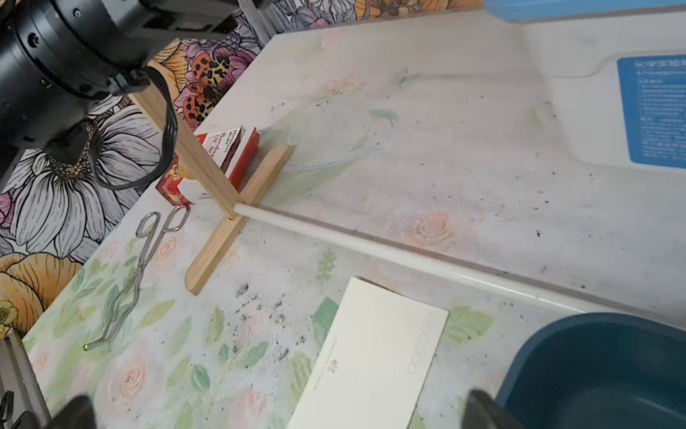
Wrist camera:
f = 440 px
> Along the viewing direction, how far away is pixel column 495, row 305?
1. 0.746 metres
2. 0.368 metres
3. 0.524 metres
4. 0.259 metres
2. 0.368 metres
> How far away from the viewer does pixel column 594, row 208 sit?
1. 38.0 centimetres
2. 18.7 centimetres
1. 38.0 centimetres
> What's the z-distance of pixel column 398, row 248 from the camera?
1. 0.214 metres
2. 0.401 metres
2. 0.401 metres
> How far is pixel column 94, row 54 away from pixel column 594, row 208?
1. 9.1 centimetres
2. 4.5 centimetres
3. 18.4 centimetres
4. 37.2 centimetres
4. 37.2 centimetres
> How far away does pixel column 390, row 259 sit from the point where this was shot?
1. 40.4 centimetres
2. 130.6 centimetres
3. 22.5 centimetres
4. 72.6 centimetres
1. 40.4 centimetres
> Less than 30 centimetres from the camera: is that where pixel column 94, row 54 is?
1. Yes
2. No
1. Yes
